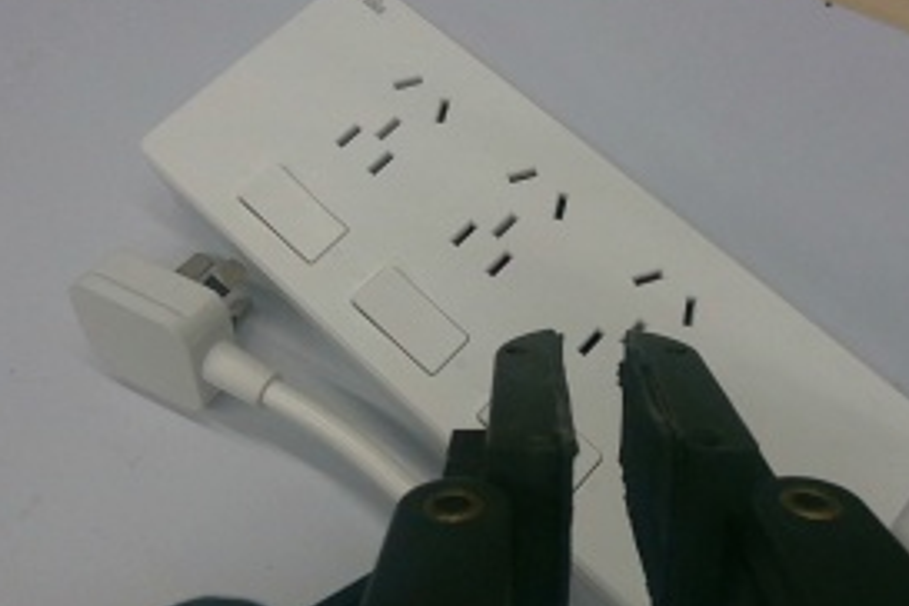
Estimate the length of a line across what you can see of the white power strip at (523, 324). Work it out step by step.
Physical size ≈ 8.6 cm
Opposite edges: (430, 442), (633, 187)
Size in the image = sqrt((633 - 430)^2 + (442 - 187)^2) = 326 px
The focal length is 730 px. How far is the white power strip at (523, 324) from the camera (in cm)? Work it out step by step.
Depth = focal length * physical size / size in the image = 730 * 8.6 / 326 = 19.3 cm
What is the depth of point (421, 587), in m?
0.06
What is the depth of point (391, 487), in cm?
17.4
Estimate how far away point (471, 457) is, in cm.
9.0
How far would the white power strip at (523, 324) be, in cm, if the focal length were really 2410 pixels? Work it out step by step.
Depth = focal length * physical size / size in the image = 2410 * 8.6 / 326 = 63.6 cm
